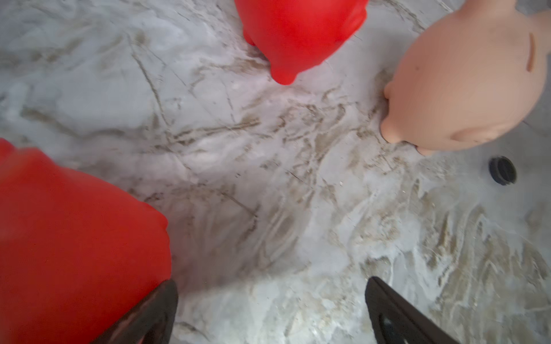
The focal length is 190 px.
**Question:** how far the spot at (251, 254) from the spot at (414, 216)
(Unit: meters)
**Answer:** about 0.177 m

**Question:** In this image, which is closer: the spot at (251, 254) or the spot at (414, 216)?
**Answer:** the spot at (251, 254)

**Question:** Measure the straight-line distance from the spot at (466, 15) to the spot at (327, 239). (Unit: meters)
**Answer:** about 0.201 m

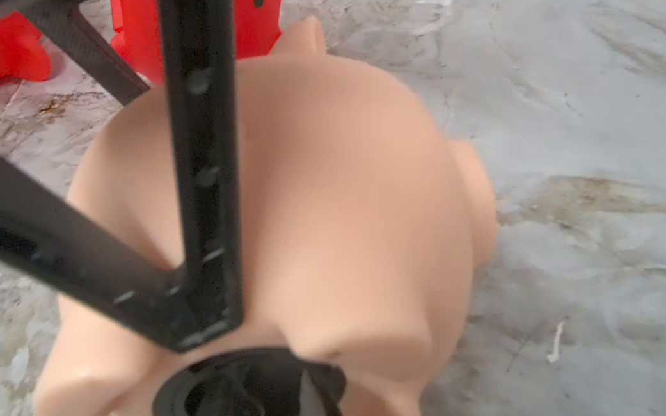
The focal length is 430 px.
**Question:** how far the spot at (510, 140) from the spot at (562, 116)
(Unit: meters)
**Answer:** about 0.036 m

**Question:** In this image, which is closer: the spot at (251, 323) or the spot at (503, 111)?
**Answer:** the spot at (251, 323)

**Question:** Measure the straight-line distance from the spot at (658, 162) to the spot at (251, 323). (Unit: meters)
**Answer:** about 0.222 m

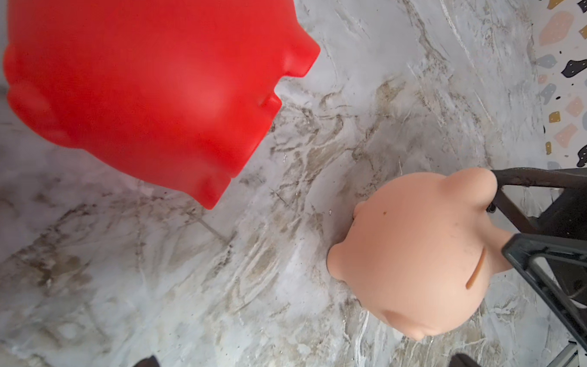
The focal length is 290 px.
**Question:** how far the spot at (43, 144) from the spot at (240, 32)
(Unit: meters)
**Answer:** about 0.119 m

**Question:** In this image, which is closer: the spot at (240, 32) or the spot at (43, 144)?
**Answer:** the spot at (240, 32)

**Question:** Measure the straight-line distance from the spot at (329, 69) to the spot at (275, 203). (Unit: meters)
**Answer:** about 0.130 m

